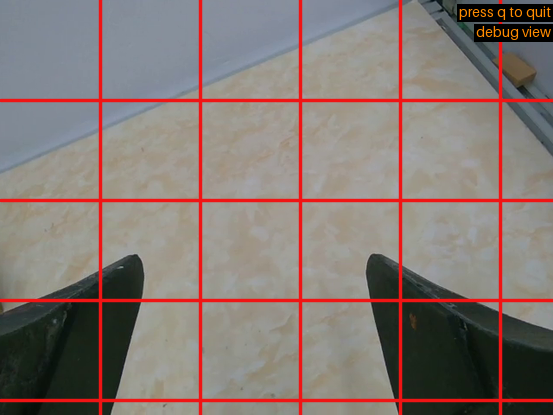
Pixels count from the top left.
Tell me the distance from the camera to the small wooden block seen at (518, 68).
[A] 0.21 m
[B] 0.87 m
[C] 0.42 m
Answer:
C
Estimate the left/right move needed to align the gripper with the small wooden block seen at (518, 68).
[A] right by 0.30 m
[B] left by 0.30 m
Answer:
A
